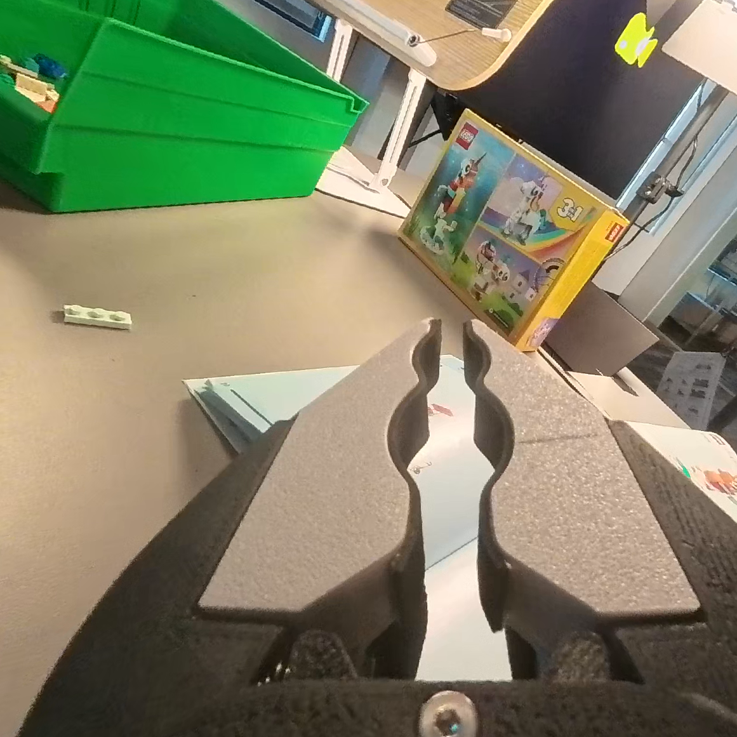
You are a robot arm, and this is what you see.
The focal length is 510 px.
Is point <442, 672> nearer the camera than point <532, 380>, or is it the reverse? Tell me briefly.
It's point <532, 380>.
Please report the distance between the lens and point <245, 107>. Tell me briefly.
Point <245, 107> sits about 34.8 centimetres away.
Checking: how far is point <245, 107> from point <485, 345>? Tell me briefly.
Approximately 30.0 centimetres.
distance from camera to point <679, 460>? Tell me briefly.
I'd estimate 40.4 centimetres.
How far into the scene is point <361, 61>, counting from the camera? Tell me briefly.
That's 267.0 centimetres.
From where the camera stands, is point <485, 345> or point <706, 164> closer? Tell me briefly.
The nearer one is point <485, 345>.
How far would I have to move to get from point <361, 61> to point <679, 460> in a straight line? Tell me briefly.
That's roughly 281.6 centimetres.
